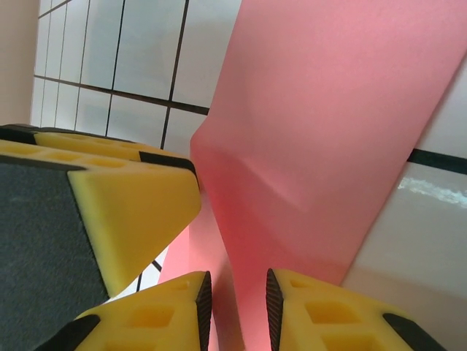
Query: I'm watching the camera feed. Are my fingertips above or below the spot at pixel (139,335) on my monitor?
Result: above
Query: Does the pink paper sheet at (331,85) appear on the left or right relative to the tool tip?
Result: right
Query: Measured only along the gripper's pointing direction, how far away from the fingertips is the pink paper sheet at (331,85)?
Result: 3.5 cm
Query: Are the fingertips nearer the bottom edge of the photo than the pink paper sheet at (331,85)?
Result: yes
